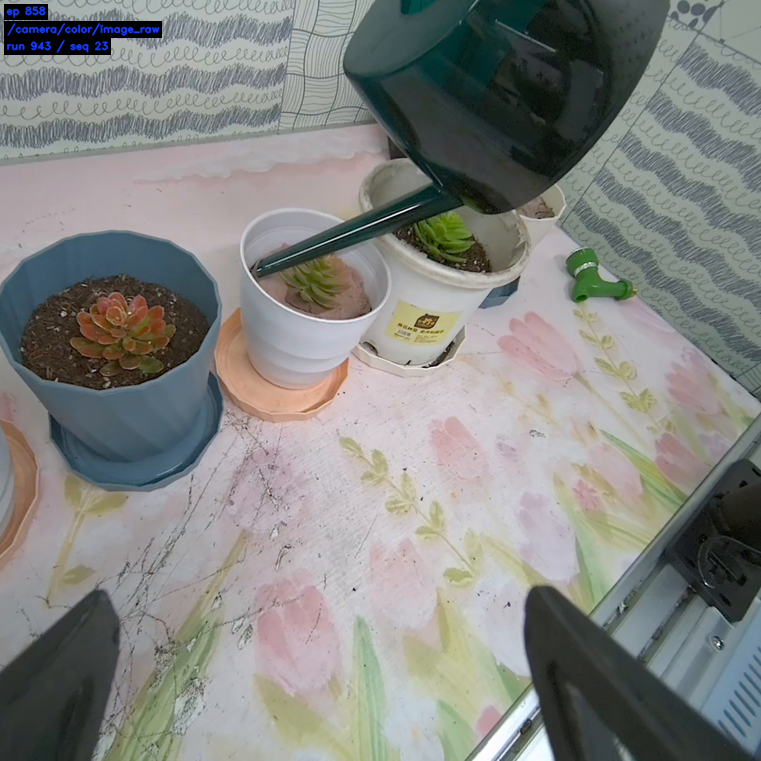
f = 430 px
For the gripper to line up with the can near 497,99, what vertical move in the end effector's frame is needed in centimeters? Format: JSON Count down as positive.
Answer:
{"down_cm": -10.7}
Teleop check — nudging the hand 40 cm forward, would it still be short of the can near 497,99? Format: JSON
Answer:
{"estimate": false}
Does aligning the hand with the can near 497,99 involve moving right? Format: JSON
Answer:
{"estimate": true}
